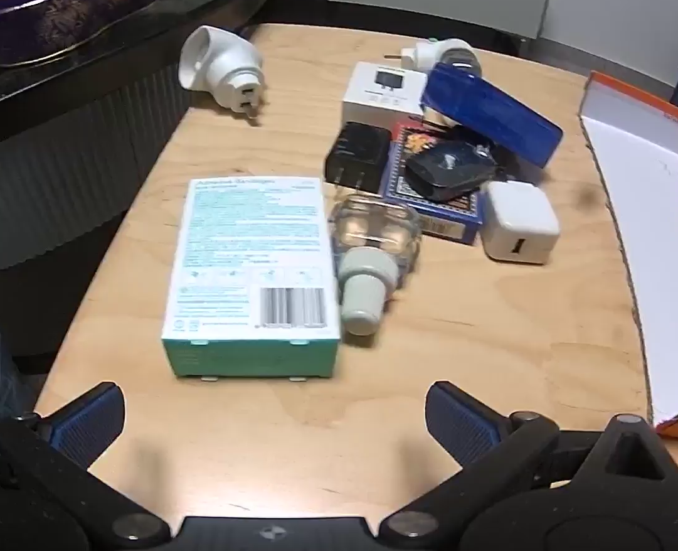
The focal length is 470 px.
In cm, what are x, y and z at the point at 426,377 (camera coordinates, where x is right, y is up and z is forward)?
(4.1, -4.6, 20.7)

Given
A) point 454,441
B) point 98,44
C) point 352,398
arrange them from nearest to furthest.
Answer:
point 454,441 → point 352,398 → point 98,44

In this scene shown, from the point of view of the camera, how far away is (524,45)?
122.6 centimetres

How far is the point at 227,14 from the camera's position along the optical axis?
36.7cm

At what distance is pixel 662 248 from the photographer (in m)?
0.285

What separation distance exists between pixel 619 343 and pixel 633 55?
6.069 ft

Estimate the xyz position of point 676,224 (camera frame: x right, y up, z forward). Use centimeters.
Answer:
(27.7, 4.1, 30.7)

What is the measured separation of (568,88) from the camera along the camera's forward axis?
44.7 cm

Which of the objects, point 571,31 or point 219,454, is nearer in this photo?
point 219,454

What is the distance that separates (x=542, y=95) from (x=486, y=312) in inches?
11.90

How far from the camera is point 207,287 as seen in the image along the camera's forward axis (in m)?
0.188

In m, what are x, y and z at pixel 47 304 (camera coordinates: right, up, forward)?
(-0.382, -0.038, 0.531)

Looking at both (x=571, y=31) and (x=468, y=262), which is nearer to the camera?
(x=468, y=262)

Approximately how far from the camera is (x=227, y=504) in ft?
0.528

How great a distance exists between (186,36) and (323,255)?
0.811 feet

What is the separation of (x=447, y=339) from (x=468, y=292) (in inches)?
1.34

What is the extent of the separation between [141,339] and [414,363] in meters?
0.128

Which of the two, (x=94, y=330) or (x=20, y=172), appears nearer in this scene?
(x=94, y=330)

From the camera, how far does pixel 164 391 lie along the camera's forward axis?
18.9 cm

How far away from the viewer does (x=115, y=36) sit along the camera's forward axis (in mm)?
297

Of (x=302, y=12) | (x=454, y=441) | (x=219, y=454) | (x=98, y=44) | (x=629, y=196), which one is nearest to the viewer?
(x=454, y=441)

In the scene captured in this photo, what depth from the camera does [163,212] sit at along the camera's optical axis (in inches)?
10.23

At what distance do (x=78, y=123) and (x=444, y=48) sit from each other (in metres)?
0.323
